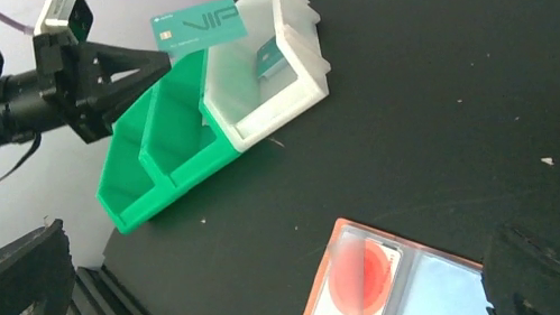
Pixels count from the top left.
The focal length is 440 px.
Prompt: Determine whether the teal card at (187, 30) is within 69 centimetres of the end-effector fingertips. Return a boolean.
Response: True

Prompt: How far does the hand need to go straight ahead to be even with the red circle at (360, 268), in centimeters?
Response: Approximately 16.0 centimetres.

Prompt: The red circle at (360, 268), left or right of the fingertips, and how much, in centimeters?
Response: Right: 6.4 centimetres.

